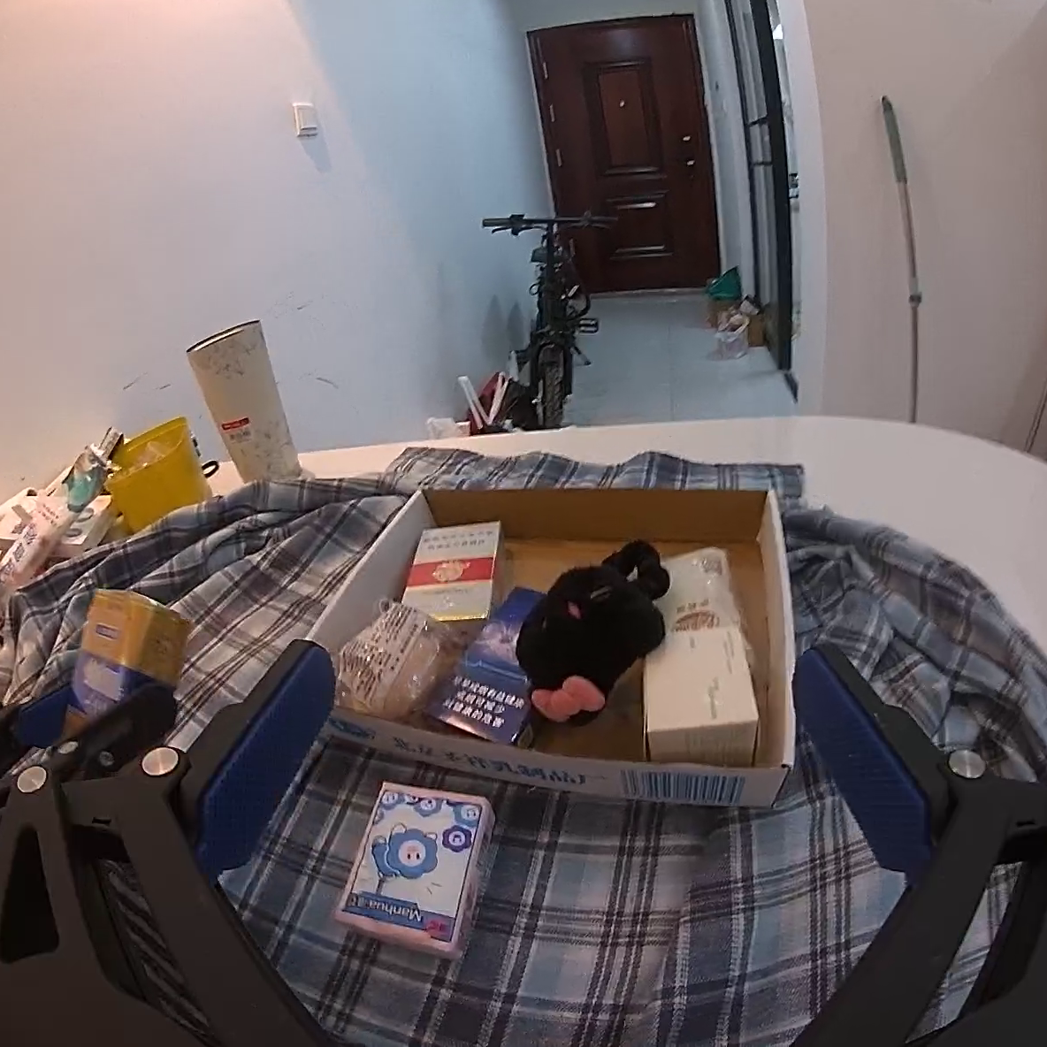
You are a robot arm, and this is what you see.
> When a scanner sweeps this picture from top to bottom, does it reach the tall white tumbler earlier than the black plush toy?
yes
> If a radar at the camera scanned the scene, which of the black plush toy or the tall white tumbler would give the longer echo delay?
the tall white tumbler
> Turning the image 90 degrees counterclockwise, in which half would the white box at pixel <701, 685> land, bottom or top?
top
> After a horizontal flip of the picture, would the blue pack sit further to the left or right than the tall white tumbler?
left
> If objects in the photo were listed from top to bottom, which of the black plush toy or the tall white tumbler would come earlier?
the tall white tumbler
